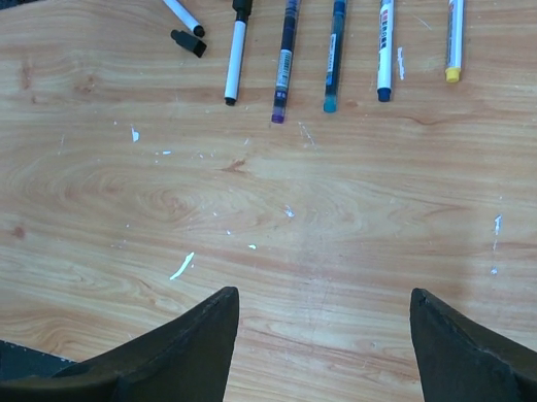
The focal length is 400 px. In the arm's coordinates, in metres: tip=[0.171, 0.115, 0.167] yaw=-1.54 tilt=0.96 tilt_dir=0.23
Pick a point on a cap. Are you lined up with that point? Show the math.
Cap: pixel (451, 72)
Spot straight below the gripper: (378, 284)
Offset right in the image ≈ 0.057 m
Offset up in the image ≈ 0.151 m
Image right, in the arm's axes = (cos(yaw), sin(yaw)) = (cos(-1.54), sin(-1.54)) = (0.031, -1.000)
Image up, in the arm's axes = (-sin(yaw), cos(yaw)) = (1.000, 0.031)
Move = offset right * image right + offset up * image up = 0.057 * (0.031, -1.000) + 0.151 * (1.000, 0.031) = (0.153, -0.052) m
Target = tip + move = (0.171, 0.115) + (0.153, -0.052) = (0.324, 0.063) m
Length of the move = sqrt(0.153^2 + (-0.052)^2) = 0.162 m
Lined up (within 0.02 m)? 0.162 >= 0.02, so no
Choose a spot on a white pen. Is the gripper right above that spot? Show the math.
White pen: pixel (193, 25)
Spot straight below the gripper: (378, 284)
Offset right in the image ≈ -0.162 m
Offset up in the image ≈ 0.229 m
Image right, in the arm's axes = (cos(yaw), sin(yaw)) = (cos(-1.54), sin(-1.54)) = (0.031, -1.000)
Image up, in the arm's axes = (-sin(yaw), cos(yaw)) = (1.000, 0.031)
Move = offset right * image right + offset up * image up = -0.162 * (0.031, -1.000) + 0.229 * (1.000, 0.031) = (0.224, 0.169) m
Target = tip + move = (0.171, 0.115) + (0.224, 0.169) = (0.395, 0.284) m
Length of the move = sqrt(0.224^2 + 0.169^2) = 0.281 m
Lined up (within 0.02 m)? 0.281 >= 0.02, so no
